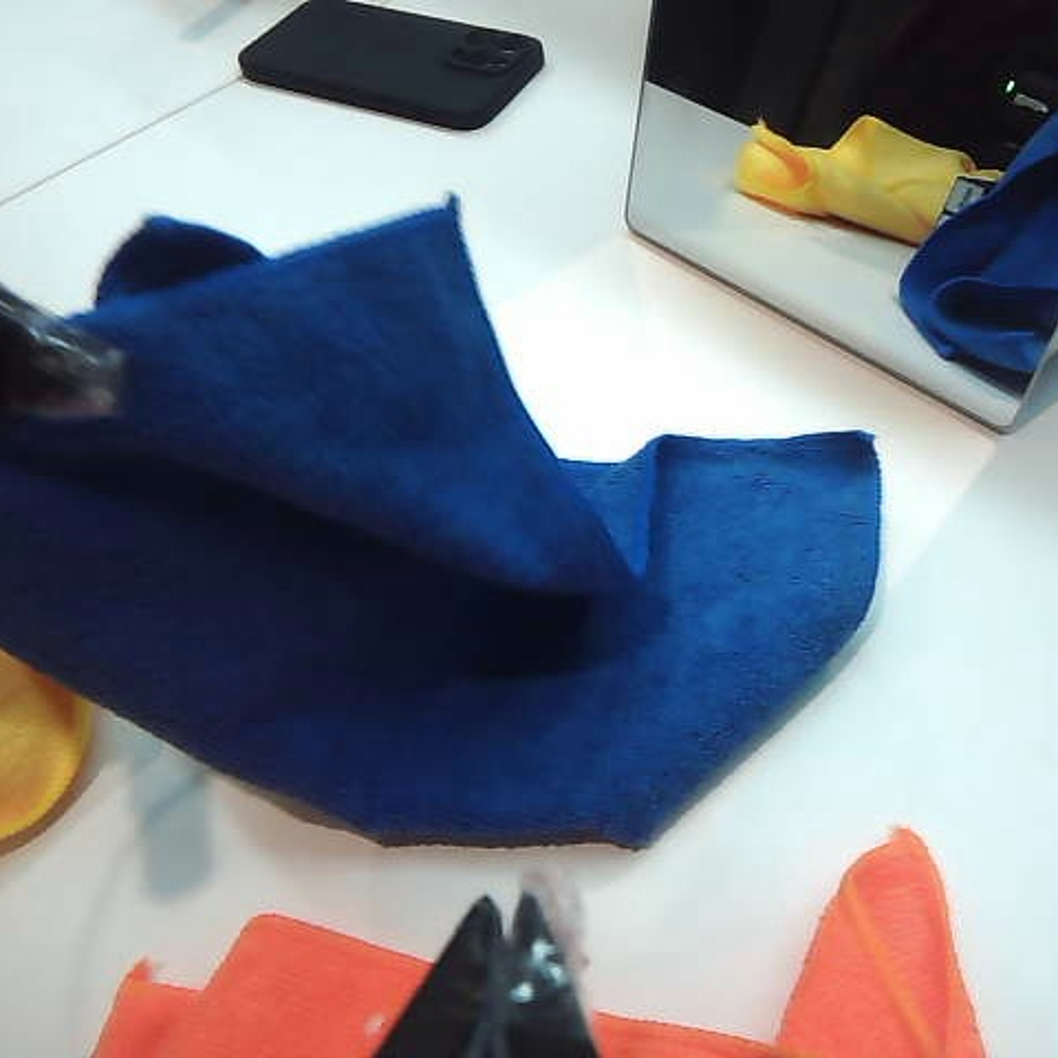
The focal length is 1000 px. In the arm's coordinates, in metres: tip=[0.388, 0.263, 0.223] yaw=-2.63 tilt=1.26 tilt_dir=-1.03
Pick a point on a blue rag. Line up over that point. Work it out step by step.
Blue rag: pixel (571, 616)
Going straight down, the gripper lands: below the picture
Error right in the picture ≈ -0.017 m
Error up in the picture ≈ 0.152 m
Picture right, in the arm's axes = (cos(yaw), sin(yaw)) = (cos(-2.63), sin(-2.63)) = (-0.872, -0.490)
Picture up, in the arm's axes = (-sin(yaw), cos(yaw)) = (0.490, -0.872)
Move = error right × picture right + error up × picture up = -0.017 × (-0.872, -0.490) + 0.152 × (0.490, -0.872) = (0.089, -0.124) m
New position = tip + move = (0.388, 0.263) + (0.089, -0.124) = (0.477, 0.139) m
Length of the move = √(0.089² + (-0.124)²) = 0.153 m
Lined up already (within 0.02 m)? 0.153 ≥ 0.02, so no
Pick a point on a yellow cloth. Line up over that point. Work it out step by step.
Yellow cloth: pixel (880, 177)
Going straight down, the gripper lands: below the picture
Error right in the picture ≈ 0.094 m
Error up in the picture ≈ 0.305 m
Picture right, in the arm's axes = (cos(yaw), sin(yaw)) = (cos(-2.63), sin(-2.63)) = (-0.872, -0.490)
Picture up, in the arm's axes = (-sin(yaw), cos(yaw)) = (0.490, -0.872)
Move = error right × picture right + error up × picture up = 0.094 × (-0.872, -0.490) + 0.305 × (0.490, -0.872) = (0.067, -0.312) m
New position = tip + move = (0.388, 0.263) + (0.067, -0.312) = (0.455, -0.049) m
Length of the move = √(0.067² + (-0.312)²) = 0.319 m
Lined up already (within 0.02 m)? 0.319 ≥ 0.02, so no
